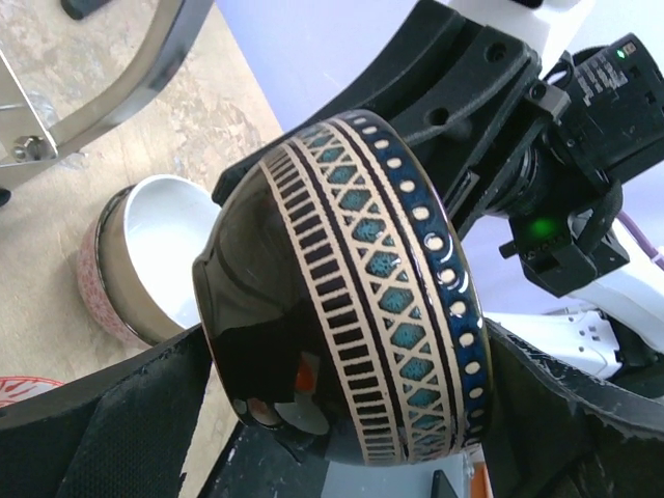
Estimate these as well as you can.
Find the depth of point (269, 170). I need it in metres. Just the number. 0.115
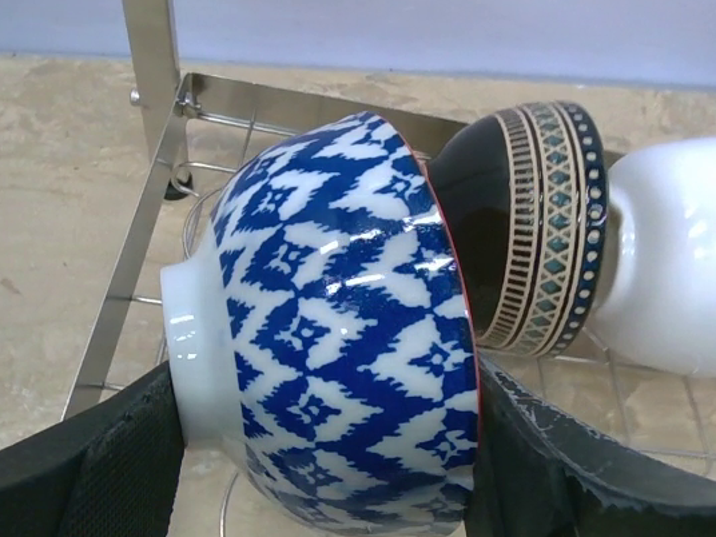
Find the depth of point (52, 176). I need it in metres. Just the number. 0.334
